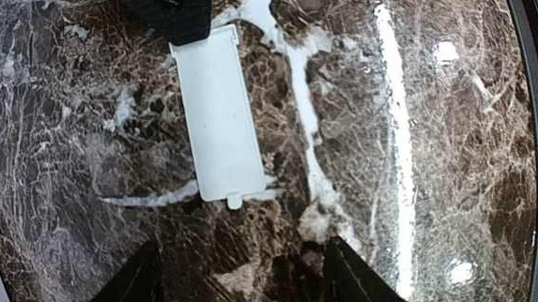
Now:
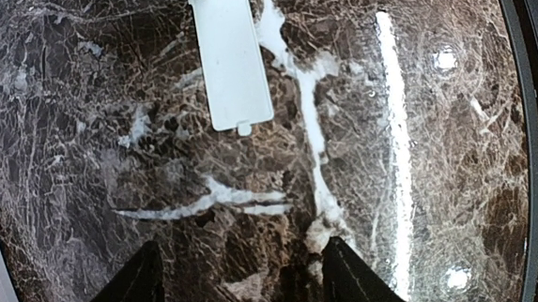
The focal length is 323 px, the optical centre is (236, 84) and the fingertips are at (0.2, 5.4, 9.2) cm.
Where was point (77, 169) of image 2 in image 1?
[62, 155]
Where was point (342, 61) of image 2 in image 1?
[335, 36]
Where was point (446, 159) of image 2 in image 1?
[448, 140]
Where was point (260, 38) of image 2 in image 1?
[248, 16]
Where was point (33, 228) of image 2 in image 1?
[20, 218]
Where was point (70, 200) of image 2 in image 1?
[56, 188]
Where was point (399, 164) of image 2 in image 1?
[398, 145]
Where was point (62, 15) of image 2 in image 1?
[49, 0]
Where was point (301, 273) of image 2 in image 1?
[296, 263]
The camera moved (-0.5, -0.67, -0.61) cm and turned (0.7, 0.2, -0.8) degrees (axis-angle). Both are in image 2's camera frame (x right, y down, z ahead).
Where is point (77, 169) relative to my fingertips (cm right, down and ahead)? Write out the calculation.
In image 1: (62, 155)
Lens distortion: too large to triangulate
Depth ≈ 13.1 cm
Right of the camera ≈ -7.2 cm
Down from the camera ≈ 3.8 cm
From the fingertips = (right, down, depth) - fingertips = (-7.2, 3.8, 13.1) - (0.2, 5.4, 9.2) = (-7.4, -1.6, 3.9) cm
Between the fingers? no
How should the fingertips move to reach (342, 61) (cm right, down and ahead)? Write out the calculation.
In image 1: (335, 36)
Lens distortion: small
With the camera's turn undone = (335, 36) rotated by (-0.7, -0.2, 0.8) degrees = (334, 41)
Disparity in y = 41 - 61 = -20 px
Pixels from centre = 41 - 84 = -43 px
Depth = (focal length * move down - pixels from centre * move ahead) / disparity = (323 * (-0.67) - (-43) * (-0.61)) / (-20) = (-216.41 - 26.23) / (-20) = -242.64 / (-20) = 12.1 cm
Right of the camera = (x - centre x) * depth / focal length = (342 - 236) * 12.1 / 323 = 4.0 cm
Down from the camera = (y - centre y) * depth / focal length = (61 - 84) * 12.1 / 323 = -0.9 cm
From the fingertips = (right, down, depth) - fingertips = (4.0, -0.9, 12.1) - (0.2, 5.4, 9.2) = (3.8, -6.3, 2.9) cm
Between the fingers? no
